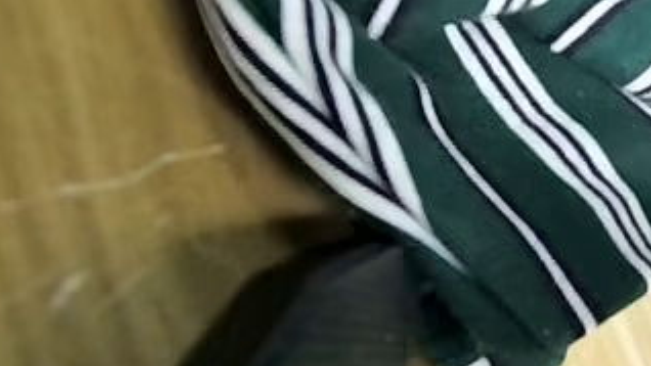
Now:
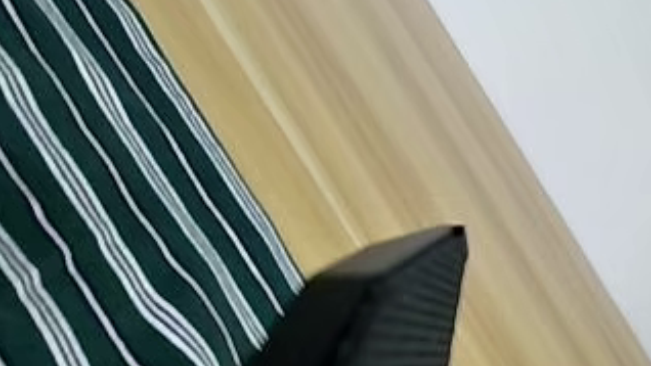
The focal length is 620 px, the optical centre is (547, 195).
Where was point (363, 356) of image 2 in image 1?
on the gripper
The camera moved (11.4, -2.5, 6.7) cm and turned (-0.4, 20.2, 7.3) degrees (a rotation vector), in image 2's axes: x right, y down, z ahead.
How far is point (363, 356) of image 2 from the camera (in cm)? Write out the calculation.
Same point in image 1: it moves with the camera, so can't triangulate
Depth ≈ 6.4 cm
